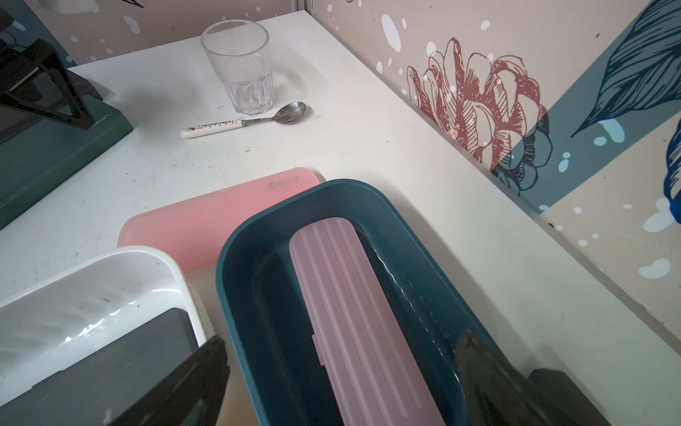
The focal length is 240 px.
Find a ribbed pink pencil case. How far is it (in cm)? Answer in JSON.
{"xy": [381, 392], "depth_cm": 19.2}
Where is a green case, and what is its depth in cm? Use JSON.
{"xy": [60, 144], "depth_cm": 28.1}
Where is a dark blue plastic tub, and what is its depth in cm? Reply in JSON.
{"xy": [259, 290], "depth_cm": 24.2}
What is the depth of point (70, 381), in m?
0.18
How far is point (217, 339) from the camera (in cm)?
9.2
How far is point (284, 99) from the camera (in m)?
0.39
